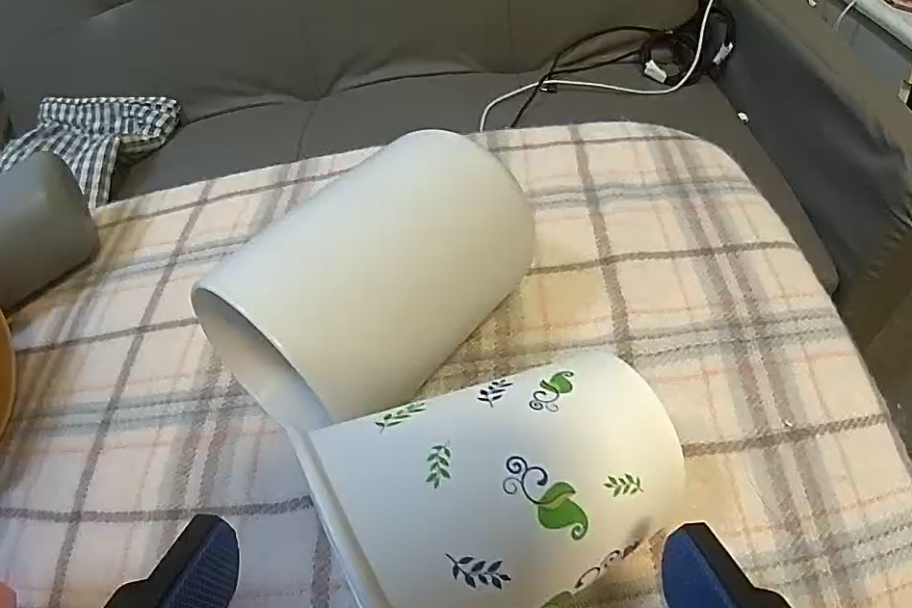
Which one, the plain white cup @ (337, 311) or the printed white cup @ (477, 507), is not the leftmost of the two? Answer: the printed white cup
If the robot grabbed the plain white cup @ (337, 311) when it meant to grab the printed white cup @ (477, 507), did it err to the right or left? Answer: left
